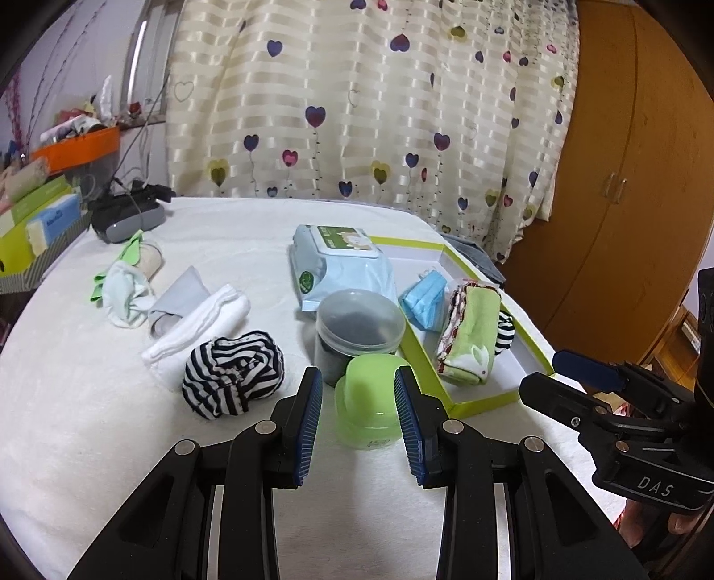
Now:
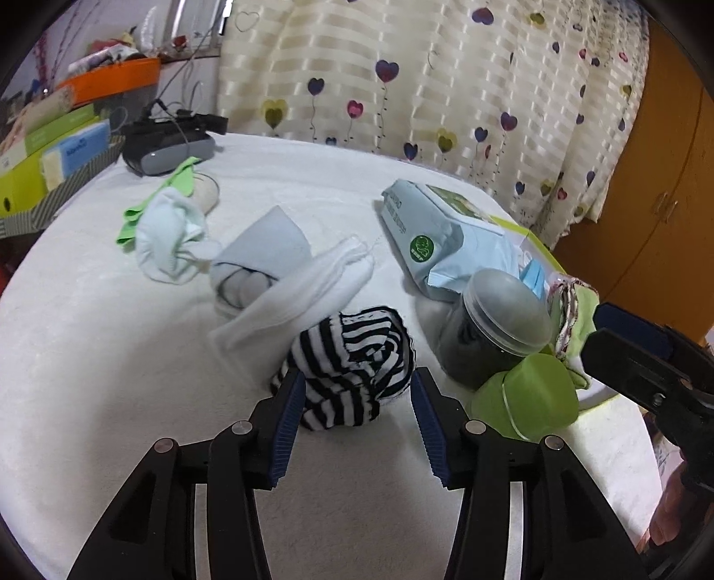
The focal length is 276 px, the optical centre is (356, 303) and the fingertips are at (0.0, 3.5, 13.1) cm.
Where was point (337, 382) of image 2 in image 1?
[216, 383]
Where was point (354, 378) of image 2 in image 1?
[226, 380]
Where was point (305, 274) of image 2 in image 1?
[194, 313]
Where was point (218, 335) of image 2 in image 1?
[145, 356]
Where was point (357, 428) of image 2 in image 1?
[236, 417]
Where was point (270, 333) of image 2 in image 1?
[174, 354]
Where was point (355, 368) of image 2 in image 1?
[225, 373]
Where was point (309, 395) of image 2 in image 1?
[201, 392]
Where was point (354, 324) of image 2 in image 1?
[234, 345]
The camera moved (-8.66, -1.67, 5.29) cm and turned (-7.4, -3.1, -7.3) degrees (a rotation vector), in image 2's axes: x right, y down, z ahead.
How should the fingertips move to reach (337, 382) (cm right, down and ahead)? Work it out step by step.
In image 1: (216, 383)
Lens distortion: too large to triangulate
Depth by eye ≈ 13.0 cm
Right of the camera ≈ -0.9 cm
Down from the camera ≈ 3.9 cm
From the fingertips = (right, down, depth) − fingertips = (-0.9, 3.9, 13.0) − (0.0, 3.5, 13.1) = (-0.9, 0.4, -0.1) cm
Between the fingers? yes
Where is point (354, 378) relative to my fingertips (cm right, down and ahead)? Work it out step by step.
In image 1: (226, 380)
Lens distortion: too large to triangulate
Depth by eye ≈ 13.1 cm
Right of the camera = (x − centre x) × depth ÷ focal length = (354 − 356) × 13.1 ÷ 276 = -0.1 cm
Down from the camera = (y − centre y) × depth ÷ focal length = (378 − 303) × 13.1 ÷ 276 = 3.6 cm
From the fingertips = (right, down, depth) − fingertips = (-0.1, 3.6, 13.1) − (0.0, 3.5, 13.1) = (-0.1, 0.1, 0.0) cm
Between the fingers? yes
